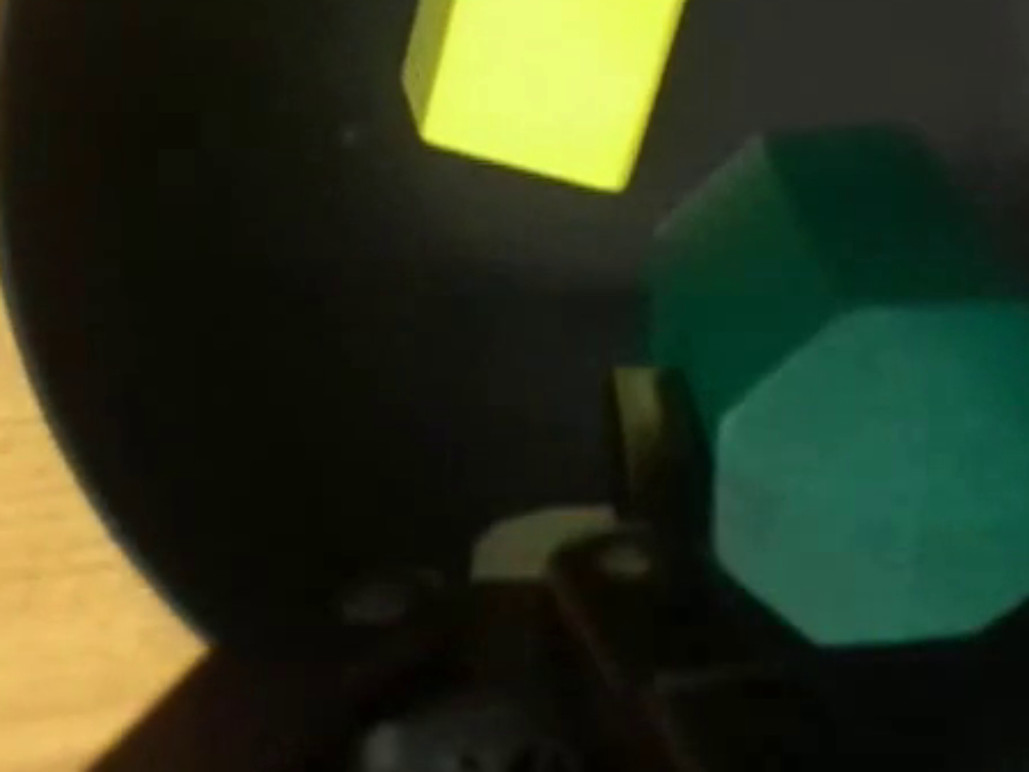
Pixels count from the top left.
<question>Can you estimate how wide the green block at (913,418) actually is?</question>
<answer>3.4 cm</answer>
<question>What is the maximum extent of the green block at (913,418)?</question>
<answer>5.1 cm</answer>
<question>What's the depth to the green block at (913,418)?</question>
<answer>14.4 cm</answer>
